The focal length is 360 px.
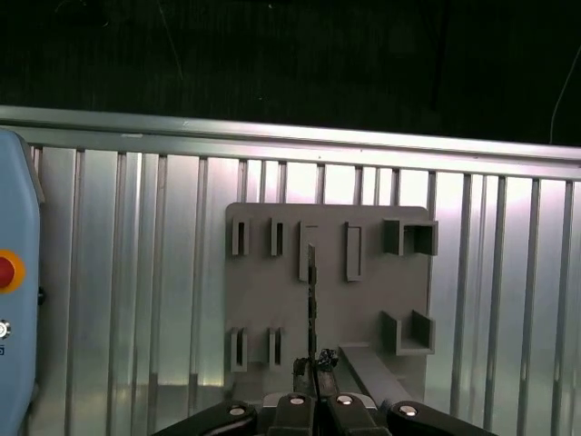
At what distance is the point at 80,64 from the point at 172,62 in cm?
28.5

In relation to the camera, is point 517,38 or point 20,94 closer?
point 20,94

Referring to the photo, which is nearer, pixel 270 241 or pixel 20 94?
pixel 270 241

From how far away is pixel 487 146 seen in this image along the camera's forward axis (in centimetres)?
37.9

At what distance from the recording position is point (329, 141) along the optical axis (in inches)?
14.33

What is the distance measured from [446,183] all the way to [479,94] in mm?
1039

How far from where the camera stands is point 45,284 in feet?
1.129

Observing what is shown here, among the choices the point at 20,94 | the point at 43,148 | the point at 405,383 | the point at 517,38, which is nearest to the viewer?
the point at 43,148

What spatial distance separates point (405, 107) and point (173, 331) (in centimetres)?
108.7

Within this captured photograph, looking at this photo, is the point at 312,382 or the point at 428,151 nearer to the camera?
the point at 312,382

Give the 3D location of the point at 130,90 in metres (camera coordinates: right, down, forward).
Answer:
(-0.507, -0.416, 1.127)

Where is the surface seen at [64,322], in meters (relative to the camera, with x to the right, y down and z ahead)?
(-0.221, 0.098, 0.347)

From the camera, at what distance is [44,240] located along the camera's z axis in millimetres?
343

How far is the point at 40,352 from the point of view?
0.345m

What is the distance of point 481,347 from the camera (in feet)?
1.258

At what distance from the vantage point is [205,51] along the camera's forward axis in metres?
1.139

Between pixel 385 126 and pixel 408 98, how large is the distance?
12.5cm

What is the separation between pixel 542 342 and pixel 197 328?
1.218ft

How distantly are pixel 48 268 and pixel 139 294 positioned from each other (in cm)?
8.9

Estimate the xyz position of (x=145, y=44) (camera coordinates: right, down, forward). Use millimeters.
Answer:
(-459, -560, 1127)

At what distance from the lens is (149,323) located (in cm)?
35.4

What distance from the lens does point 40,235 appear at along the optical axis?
310 mm

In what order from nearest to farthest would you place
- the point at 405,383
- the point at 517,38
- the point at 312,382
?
the point at 312,382
the point at 405,383
the point at 517,38
